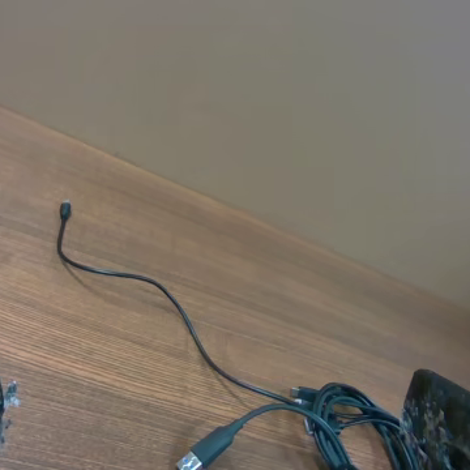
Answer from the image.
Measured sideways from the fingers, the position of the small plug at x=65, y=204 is 5.9in to the left.
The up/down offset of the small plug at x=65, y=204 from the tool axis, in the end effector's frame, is 3.6in down.
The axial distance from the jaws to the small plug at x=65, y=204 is 13.2in.
